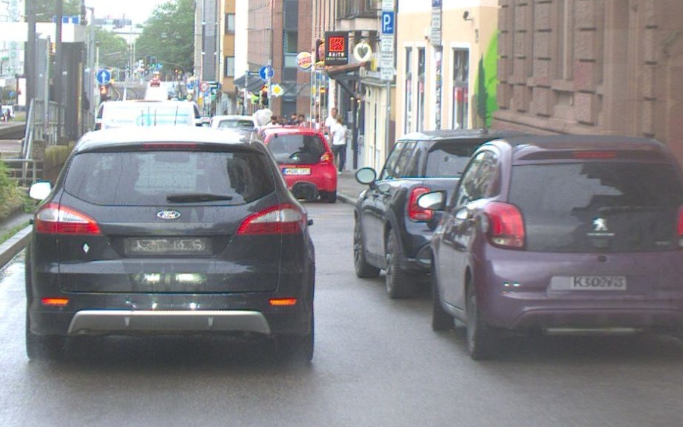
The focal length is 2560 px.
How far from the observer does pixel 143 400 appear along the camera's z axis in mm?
14418

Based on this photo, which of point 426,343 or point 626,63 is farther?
point 626,63

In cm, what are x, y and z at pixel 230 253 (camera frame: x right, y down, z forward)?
(-64, 23, 1483)

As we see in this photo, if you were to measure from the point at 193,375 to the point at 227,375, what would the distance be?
214 mm

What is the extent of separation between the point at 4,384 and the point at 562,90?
23.7 m

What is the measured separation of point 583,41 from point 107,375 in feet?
73.6

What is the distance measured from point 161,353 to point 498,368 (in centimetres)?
262

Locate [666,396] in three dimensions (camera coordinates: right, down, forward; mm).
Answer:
(1867, 1048, 14919)

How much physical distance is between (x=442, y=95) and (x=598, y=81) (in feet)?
68.1

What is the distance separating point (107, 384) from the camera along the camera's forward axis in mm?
15078

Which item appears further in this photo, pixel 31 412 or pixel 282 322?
pixel 282 322

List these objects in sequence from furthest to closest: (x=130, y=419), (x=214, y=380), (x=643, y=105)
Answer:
(x=643, y=105) → (x=214, y=380) → (x=130, y=419)

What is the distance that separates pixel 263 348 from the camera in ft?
51.0

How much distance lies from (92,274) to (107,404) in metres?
0.86

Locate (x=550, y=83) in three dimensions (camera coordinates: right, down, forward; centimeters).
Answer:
(320, -199, 3952)

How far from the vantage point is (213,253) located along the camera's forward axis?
14.8m

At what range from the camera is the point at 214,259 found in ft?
48.7

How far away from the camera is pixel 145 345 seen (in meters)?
15.3

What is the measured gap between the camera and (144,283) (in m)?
14.8

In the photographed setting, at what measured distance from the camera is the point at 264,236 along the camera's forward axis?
1482 centimetres

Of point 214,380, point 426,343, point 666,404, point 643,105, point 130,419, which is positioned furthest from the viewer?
point 643,105

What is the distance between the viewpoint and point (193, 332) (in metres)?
14.8

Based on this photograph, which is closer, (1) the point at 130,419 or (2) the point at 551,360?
(1) the point at 130,419
